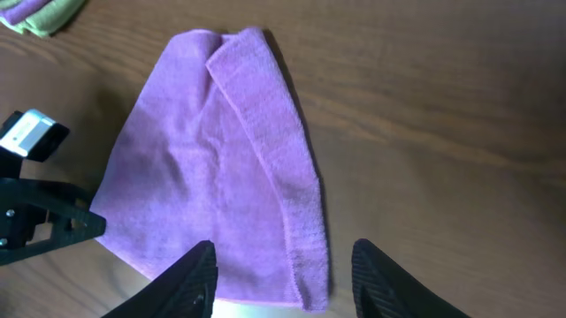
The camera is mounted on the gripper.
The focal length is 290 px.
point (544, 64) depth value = 28.0 cm
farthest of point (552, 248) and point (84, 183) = Point (84, 183)
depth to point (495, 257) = 25.9 cm
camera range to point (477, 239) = 26.4 cm
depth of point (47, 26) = 38.4 cm
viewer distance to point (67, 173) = 36.1 cm
